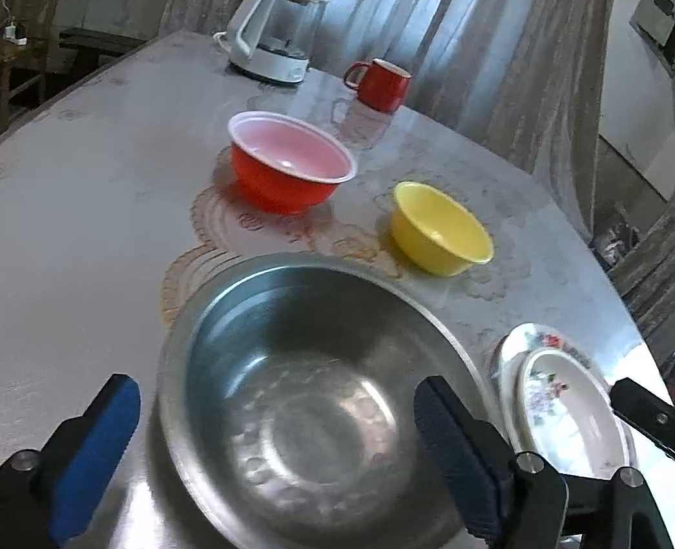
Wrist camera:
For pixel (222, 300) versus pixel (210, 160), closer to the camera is pixel (222, 300).
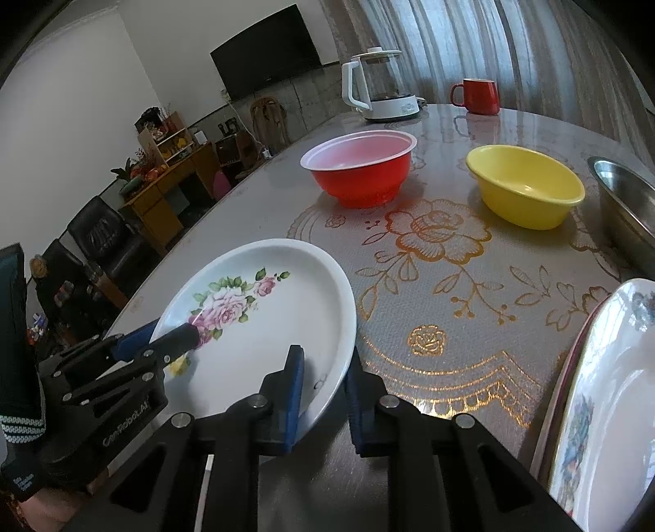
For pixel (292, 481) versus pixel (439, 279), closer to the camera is pixel (292, 481).
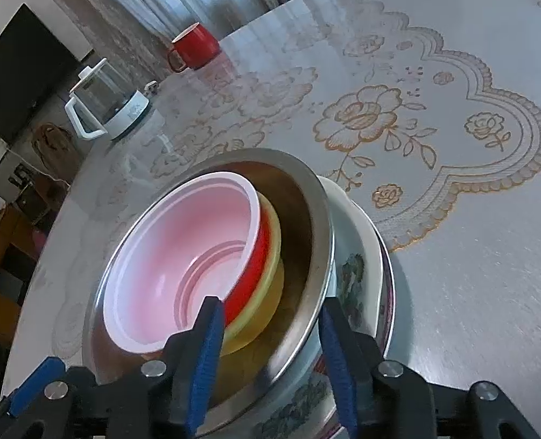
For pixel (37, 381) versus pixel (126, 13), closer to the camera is pixel (37, 381).
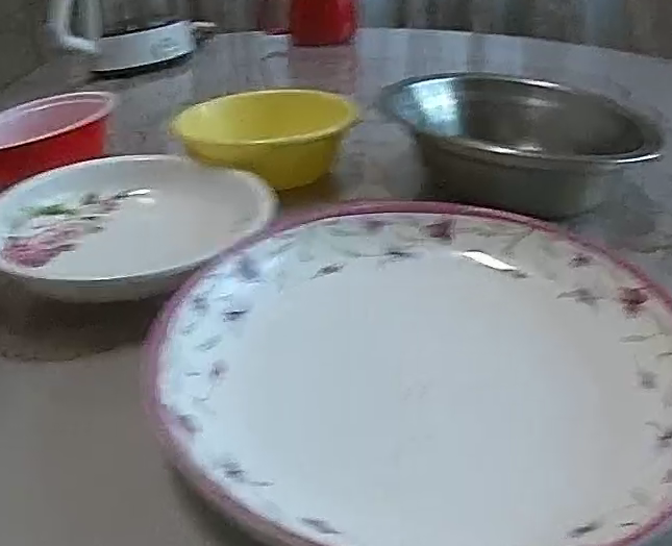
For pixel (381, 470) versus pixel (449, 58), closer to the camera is pixel (381, 470).
